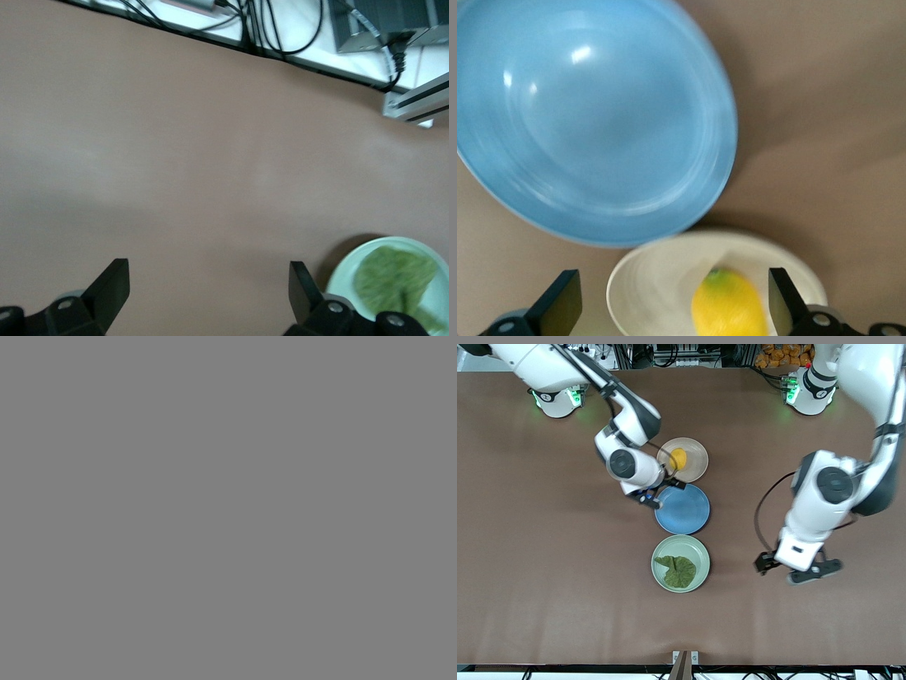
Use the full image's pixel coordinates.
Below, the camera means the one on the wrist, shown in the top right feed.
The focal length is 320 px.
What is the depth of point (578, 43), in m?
0.20
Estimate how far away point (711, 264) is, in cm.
28.7
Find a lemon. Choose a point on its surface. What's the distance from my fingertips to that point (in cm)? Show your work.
Where the fingertips would meet: pixel (676, 272), depth ≈ 16.4 cm
Lemon: pixel (729, 313), depth ≈ 26.9 cm
Ahead = object depth − fingertip depth = 26.9 − 16.4 = 10.5 cm
Right of the fingertips ≈ 3.9 cm
Down from the fingertips ≈ 7.3 cm
Straight-line distance = √(ahead² + right² + down²) = √(10.5² + 3.9² + 7.3²) = 13.4 cm
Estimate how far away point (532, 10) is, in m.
0.20
